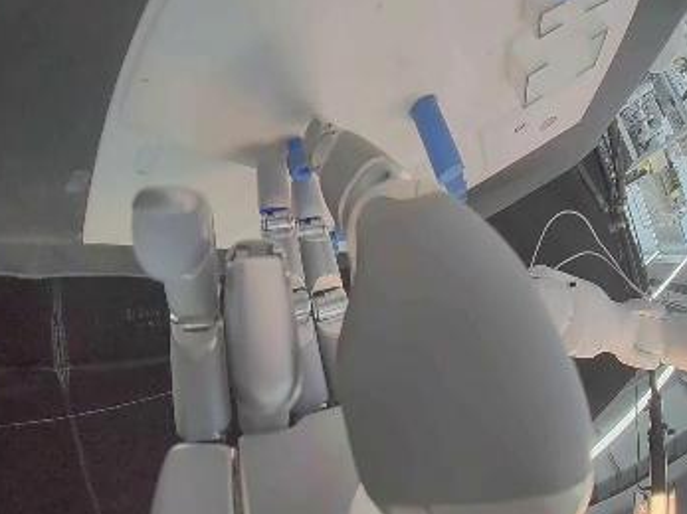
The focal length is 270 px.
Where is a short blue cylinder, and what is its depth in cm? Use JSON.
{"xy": [434, 131], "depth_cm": 13.6}
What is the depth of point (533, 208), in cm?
71.8
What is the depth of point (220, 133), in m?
0.118
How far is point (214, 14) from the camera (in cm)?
7.1
